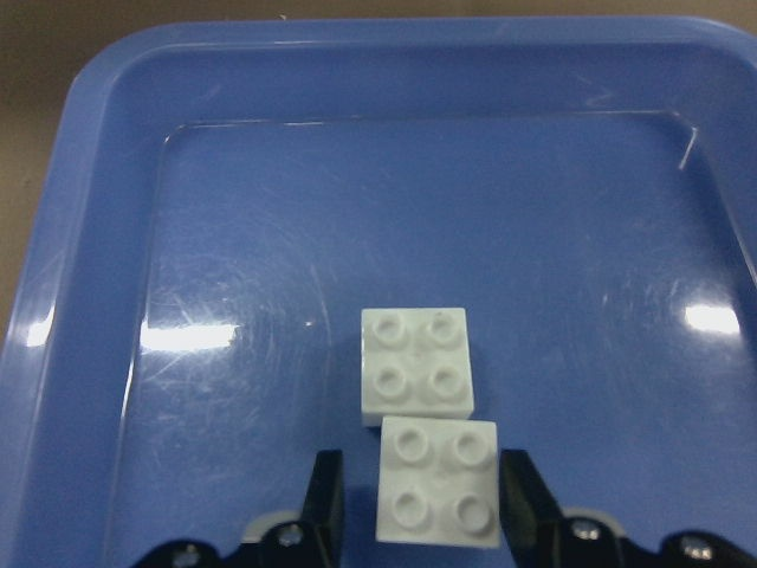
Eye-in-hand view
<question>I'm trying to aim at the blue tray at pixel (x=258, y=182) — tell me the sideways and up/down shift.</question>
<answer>left 5.9 centimeters, then up 9.0 centimeters</answer>
